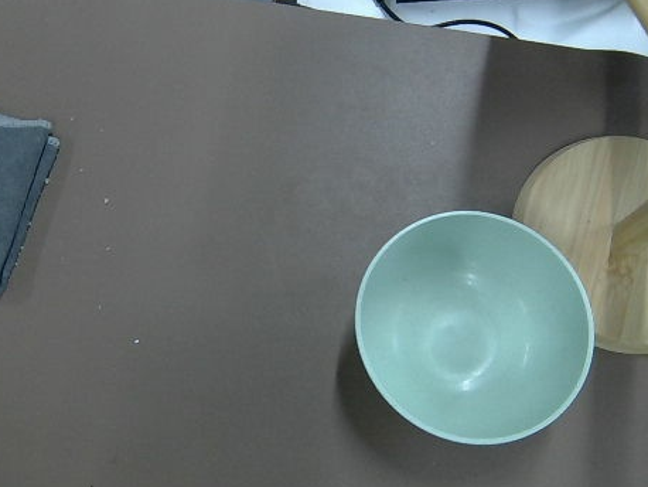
### What's the range from the camera to the surface at (x=75, y=132) in cm? Leave out the unit.
46.9

### Verify: the surface at (x=487, y=418) has smaller depth from the camera than the surface at (x=234, y=150).
Yes

### Not the pixel distance, the real one: how far is the surface at (x=531, y=363) from the surface at (x=75, y=132) in cm? Leave out the unit.
34.6

### When you look at this picture and think about how far things are from the camera, which would you say is nearer, the surface at (x=546, y=122) or the surface at (x=531, y=363)?
surface at (x=531, y=363)

### How far does the camera sit from the surface at (x=429, y=269) in cm? Leave out the unit.
41.0

### the depth at the surface at (x=457, y=397) in cm? Leave out the unit.
39.8

